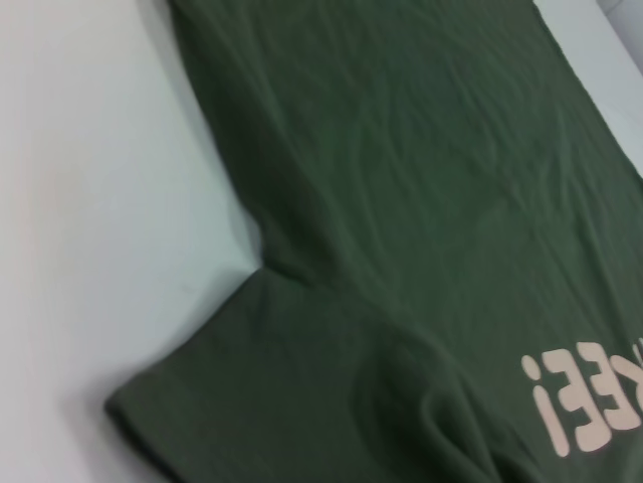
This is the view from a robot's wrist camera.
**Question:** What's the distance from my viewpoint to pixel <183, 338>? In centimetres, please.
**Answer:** Around 20.1 centimetres

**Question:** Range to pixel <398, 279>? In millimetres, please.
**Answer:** Around 280 millimetres

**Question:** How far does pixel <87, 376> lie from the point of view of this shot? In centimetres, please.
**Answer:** Around 17.5 centimetres

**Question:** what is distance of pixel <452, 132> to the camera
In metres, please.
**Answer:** Around 0.399 metres

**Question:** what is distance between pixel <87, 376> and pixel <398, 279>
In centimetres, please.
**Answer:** Around 14.8 centimetres

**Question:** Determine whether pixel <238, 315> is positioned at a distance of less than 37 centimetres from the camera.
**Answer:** Yes

